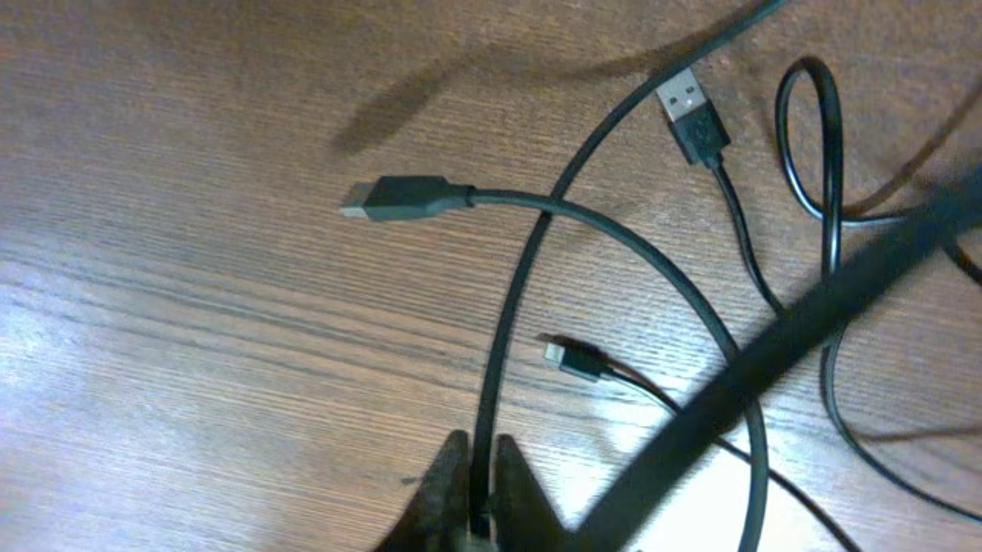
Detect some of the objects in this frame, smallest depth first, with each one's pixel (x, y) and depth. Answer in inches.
- black USB cable: [695, 124], 6.4 in
- black USB cable: [588, 362], 7.7 in

